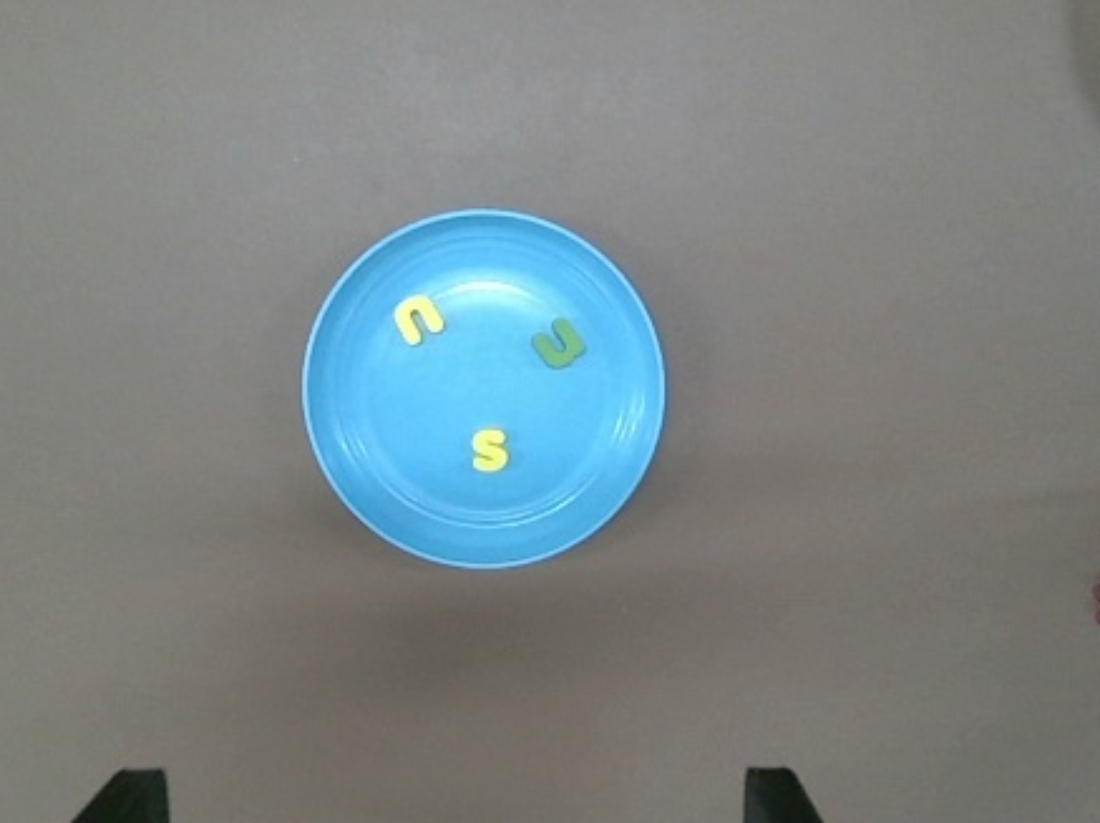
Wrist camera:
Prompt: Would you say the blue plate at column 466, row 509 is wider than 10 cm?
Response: Yes.

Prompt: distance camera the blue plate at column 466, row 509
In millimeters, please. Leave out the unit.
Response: 557

